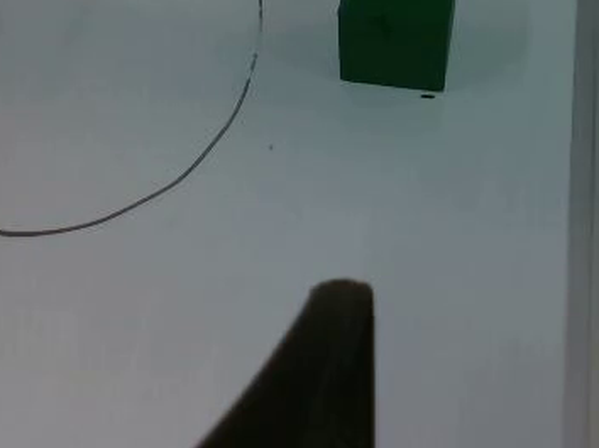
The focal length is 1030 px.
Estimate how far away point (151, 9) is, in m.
0.516
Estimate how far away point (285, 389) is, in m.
0.091
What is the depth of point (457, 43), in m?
0.501
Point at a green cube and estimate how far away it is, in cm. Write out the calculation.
Pixel: (396, 12)
Edges: (338, 9), (452, 22)
Span in the image = √((452 − 338)² + (22 − 9)²) = 115 px
True span ≈ 5.0 cm
Distance from the camera = focal length × true span ÷ span in the image = 1030 × 5.0 ÷ 115 = 44.8 cm
